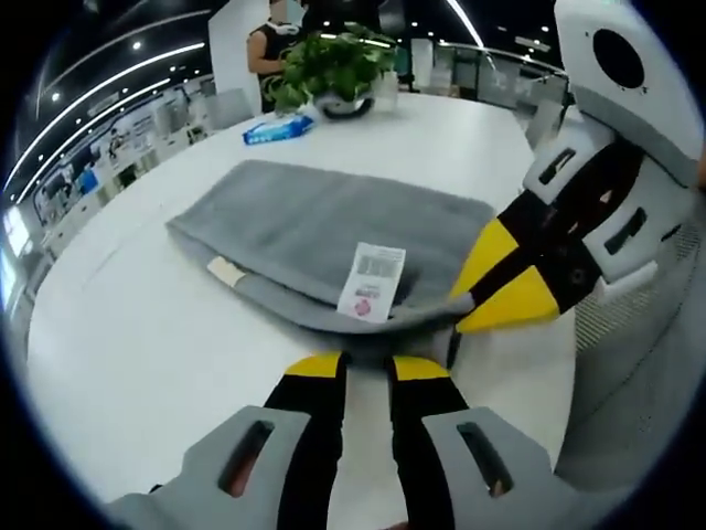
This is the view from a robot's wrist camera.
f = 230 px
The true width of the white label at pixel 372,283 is 3.2cm.
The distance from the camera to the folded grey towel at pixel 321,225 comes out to 19.7cm.
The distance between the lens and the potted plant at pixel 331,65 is 44.8cm.
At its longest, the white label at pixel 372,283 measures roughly 4.8cm.
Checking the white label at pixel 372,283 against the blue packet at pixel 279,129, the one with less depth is the white label.
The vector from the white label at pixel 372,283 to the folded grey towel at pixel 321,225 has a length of 8.0cm.
